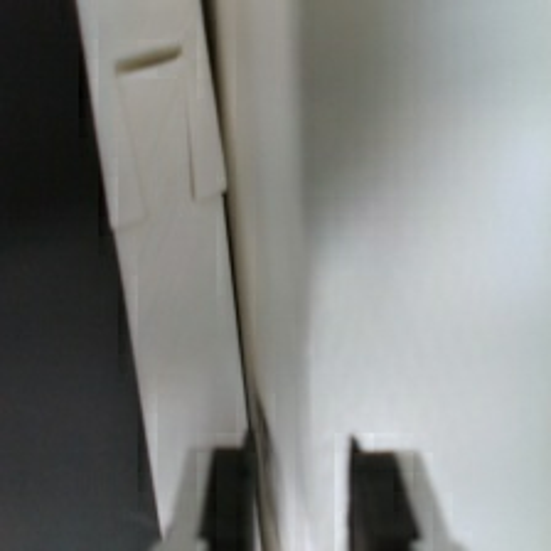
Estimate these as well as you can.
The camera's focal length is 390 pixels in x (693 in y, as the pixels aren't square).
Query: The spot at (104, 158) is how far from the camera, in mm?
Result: 69 mm or so.
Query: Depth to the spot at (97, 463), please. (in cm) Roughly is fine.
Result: 10 cm, roughly.
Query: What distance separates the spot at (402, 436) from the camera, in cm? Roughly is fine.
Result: 13 cm, roughly.
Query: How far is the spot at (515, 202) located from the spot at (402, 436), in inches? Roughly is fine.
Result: That's roughly 2 in.
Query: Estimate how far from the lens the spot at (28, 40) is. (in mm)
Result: 86 mm, roughly.
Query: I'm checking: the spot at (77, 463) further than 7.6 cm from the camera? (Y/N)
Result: Y
